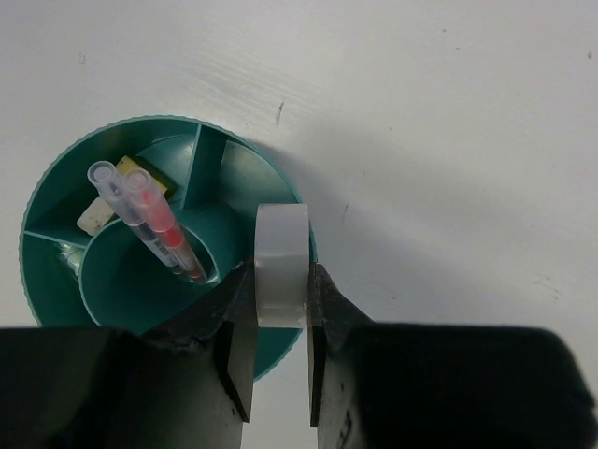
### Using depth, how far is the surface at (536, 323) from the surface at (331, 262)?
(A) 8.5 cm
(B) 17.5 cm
B

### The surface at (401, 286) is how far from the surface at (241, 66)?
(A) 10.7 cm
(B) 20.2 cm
B

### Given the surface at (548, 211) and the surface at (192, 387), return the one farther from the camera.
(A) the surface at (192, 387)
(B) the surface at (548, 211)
B

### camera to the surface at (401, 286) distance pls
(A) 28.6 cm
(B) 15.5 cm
A

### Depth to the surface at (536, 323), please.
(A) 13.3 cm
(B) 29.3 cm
B

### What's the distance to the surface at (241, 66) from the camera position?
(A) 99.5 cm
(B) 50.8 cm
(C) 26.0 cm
C

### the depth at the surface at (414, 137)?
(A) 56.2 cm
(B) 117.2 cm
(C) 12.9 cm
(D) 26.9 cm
D

